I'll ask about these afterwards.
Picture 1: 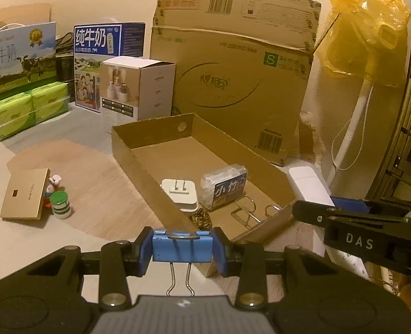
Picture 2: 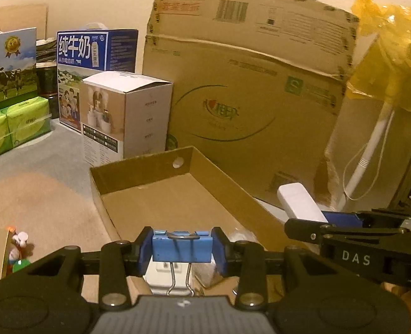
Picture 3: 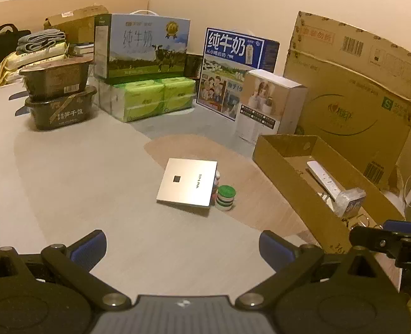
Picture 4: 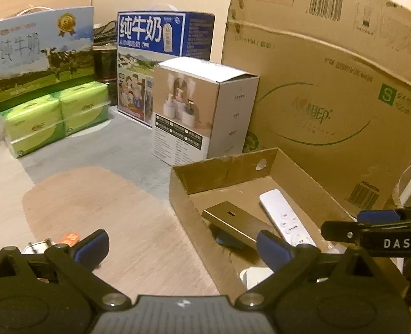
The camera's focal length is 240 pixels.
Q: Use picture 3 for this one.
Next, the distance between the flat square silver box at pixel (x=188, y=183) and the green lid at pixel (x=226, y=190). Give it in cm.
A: It's about 6.4 centimeters.
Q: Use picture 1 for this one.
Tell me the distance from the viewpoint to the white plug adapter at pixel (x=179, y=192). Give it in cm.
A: Looks like 36.3 centimeters.
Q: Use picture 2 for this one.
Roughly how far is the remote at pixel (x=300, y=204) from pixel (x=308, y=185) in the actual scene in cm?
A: Just about 23.7 centimeters.
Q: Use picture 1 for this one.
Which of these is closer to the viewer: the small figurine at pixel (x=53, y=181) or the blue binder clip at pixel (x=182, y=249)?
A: The blue binder clip sits closer.
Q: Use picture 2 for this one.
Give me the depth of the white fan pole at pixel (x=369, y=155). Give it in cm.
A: I'd say 71.7 centimeters.
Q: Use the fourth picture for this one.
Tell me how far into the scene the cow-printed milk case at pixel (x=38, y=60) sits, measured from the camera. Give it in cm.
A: Roughly 37.4 centimeters from the viewpoint.
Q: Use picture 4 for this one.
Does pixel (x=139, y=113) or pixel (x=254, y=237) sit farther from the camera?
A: Pixel (x=139, y=113), it's more distant.
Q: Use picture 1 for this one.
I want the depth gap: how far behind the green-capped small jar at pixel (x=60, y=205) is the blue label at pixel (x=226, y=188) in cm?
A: Approximately 8.6 centimeters.
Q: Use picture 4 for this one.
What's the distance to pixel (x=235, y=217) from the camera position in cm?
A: 30.8 centimeters, roughly.
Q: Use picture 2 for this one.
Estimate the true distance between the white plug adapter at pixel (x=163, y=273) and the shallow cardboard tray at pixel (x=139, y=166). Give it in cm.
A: Roughly 20.8 centimeters.
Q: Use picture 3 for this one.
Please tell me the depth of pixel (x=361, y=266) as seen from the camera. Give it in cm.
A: Estimated at 7.5 centimeters.
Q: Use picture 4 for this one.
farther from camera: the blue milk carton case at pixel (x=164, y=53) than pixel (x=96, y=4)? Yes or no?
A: no
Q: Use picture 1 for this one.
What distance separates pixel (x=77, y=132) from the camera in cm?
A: It's about 53.3 centimeters away.
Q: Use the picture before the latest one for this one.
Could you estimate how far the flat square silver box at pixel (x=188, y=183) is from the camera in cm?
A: That's 38.3 centimeters.
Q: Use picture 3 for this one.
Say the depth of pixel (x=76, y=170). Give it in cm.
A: About 40.5 centimeters from the camera.
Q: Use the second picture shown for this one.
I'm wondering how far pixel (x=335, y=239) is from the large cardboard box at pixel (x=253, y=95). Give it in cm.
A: About 30.4 centimeters apart.
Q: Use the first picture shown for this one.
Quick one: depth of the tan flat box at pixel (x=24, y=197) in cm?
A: 28.1 centimeters, roughly.
